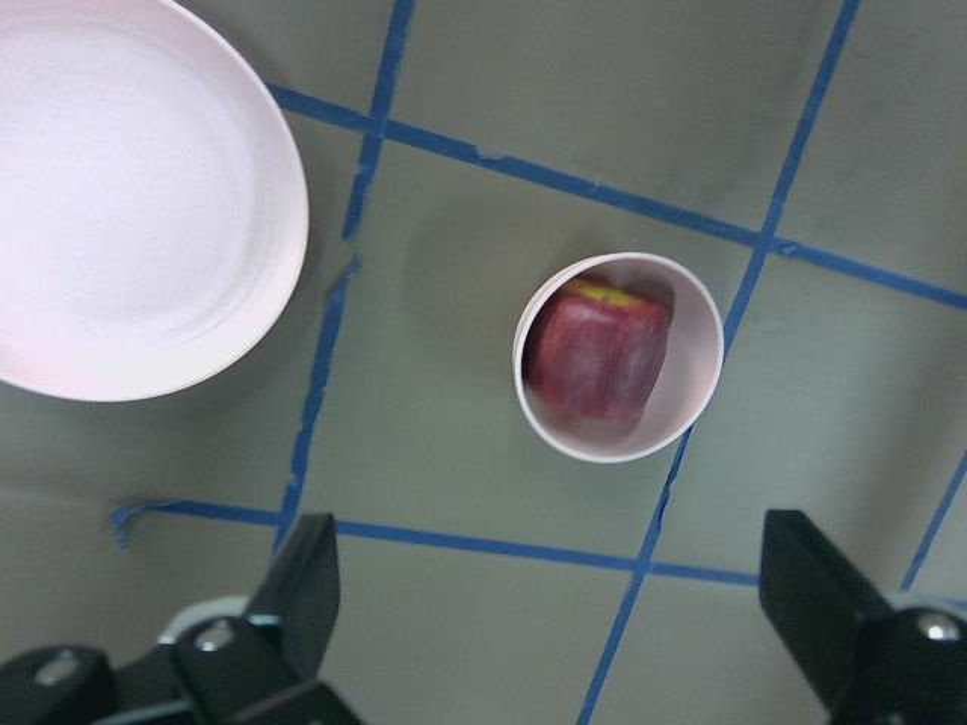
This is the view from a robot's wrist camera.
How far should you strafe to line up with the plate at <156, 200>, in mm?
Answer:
left by 184 millimetres
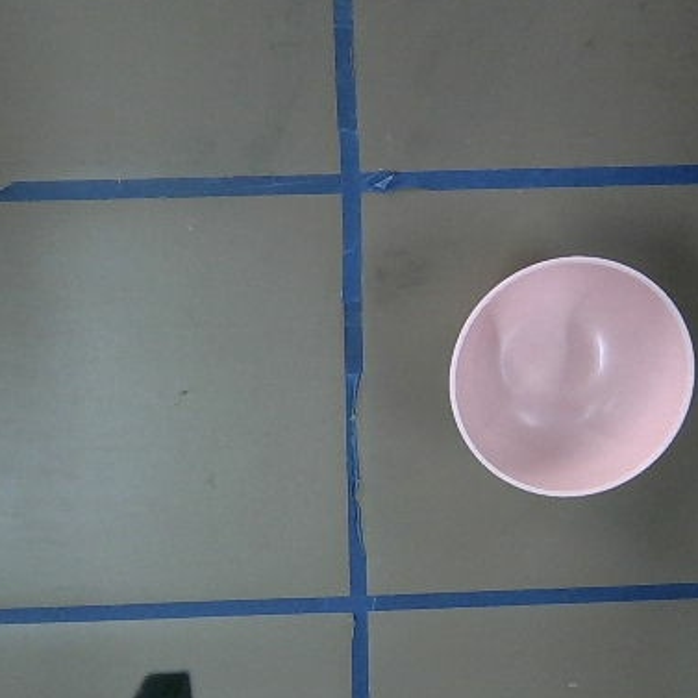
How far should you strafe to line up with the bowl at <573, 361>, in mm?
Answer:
right by 86 millimetres
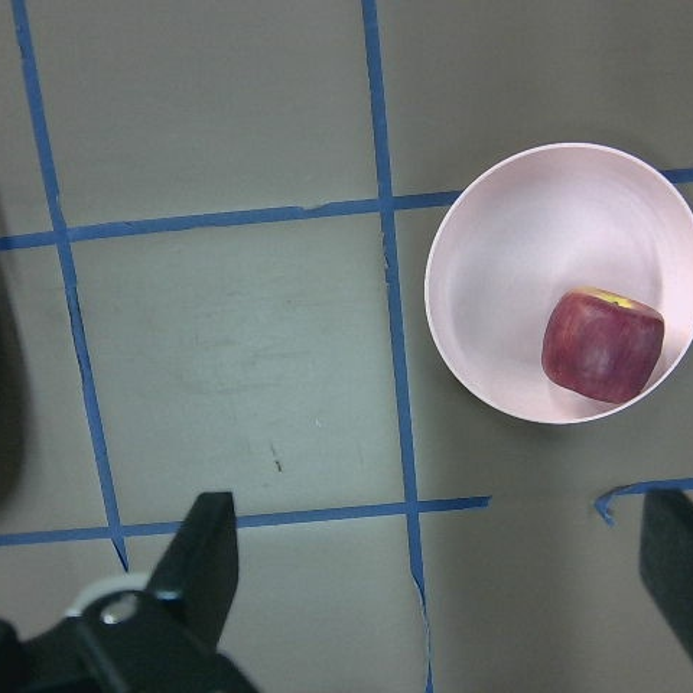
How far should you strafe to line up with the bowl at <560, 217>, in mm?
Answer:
right by 103 millimetres
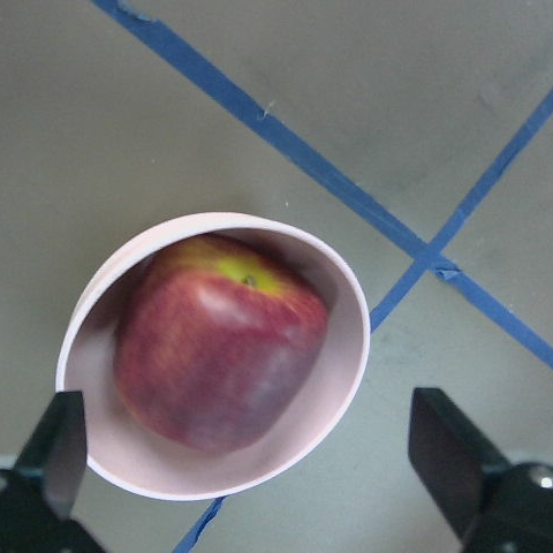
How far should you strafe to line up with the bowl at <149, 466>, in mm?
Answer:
left by 35 millimetres
